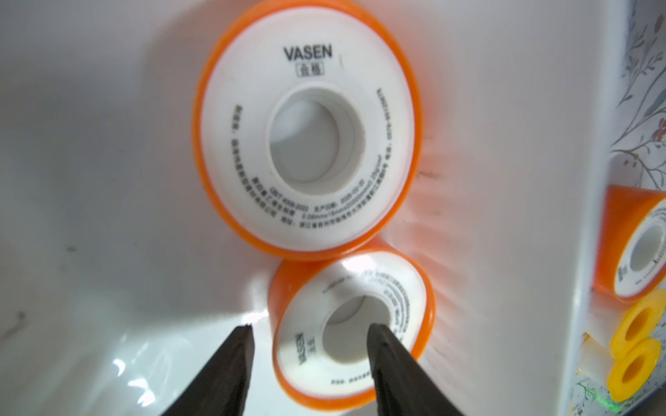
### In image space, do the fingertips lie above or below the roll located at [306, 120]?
below

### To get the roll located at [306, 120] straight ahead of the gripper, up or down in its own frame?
up

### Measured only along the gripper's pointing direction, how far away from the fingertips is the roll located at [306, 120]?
25 millimetres

